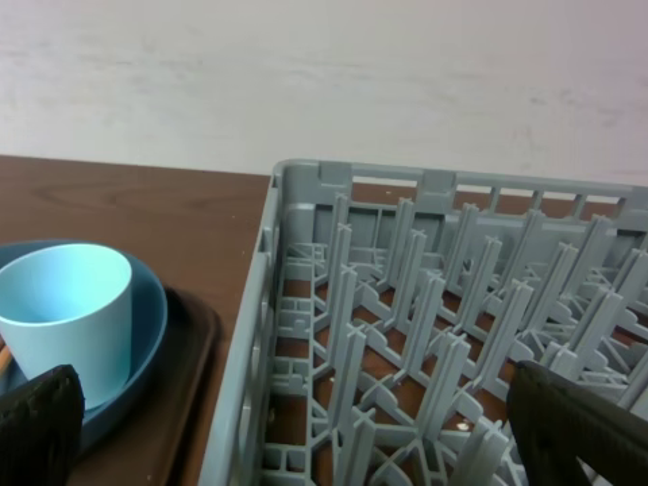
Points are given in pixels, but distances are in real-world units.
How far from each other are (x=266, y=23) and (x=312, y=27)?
0.055 m

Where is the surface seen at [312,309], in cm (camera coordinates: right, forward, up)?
(-1.0, 34.6, -5.3)

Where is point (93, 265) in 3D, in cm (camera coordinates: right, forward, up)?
(-14.5, 26.4, -1.4)

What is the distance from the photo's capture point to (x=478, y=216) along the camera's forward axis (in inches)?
16.80

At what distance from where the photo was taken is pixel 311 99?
56.3cm

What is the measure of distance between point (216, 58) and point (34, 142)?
0.966 feet

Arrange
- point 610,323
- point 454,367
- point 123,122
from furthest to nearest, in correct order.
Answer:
point 123,122 > point 610,323 > point 454,367

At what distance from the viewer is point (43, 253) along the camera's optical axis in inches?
10.03

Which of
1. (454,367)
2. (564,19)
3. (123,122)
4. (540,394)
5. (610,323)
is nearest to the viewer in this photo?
(540,394)

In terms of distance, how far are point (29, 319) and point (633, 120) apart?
2.273 ft

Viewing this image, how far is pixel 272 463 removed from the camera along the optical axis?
0.240 metres

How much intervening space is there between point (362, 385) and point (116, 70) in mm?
496

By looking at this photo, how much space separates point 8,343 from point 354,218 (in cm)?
29.4

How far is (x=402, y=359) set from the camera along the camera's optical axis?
31.3 centimetres

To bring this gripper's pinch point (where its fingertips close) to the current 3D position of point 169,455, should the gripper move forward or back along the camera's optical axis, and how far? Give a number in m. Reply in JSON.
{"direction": "forward", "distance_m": 0.146}

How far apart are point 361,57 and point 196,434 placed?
1.506ft

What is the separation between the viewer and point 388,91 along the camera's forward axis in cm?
56.1

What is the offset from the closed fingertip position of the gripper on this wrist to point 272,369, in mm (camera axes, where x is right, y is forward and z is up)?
(-26, 194, -49)

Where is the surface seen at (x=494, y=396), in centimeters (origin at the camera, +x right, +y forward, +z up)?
(11.7, 31.3, -10.6)

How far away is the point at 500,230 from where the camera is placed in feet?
1.403

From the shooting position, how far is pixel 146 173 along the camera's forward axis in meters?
0.583

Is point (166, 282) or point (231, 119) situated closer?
point (166, 282)

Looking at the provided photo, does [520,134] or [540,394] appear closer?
[540,394]

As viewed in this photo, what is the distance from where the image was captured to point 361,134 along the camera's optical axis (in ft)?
1.928

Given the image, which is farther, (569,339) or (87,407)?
(569,339)

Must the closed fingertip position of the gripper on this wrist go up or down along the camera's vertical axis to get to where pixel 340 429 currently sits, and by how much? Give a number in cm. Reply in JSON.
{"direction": "down", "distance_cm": 7.7}

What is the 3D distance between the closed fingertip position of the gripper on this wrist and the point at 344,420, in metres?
0.182
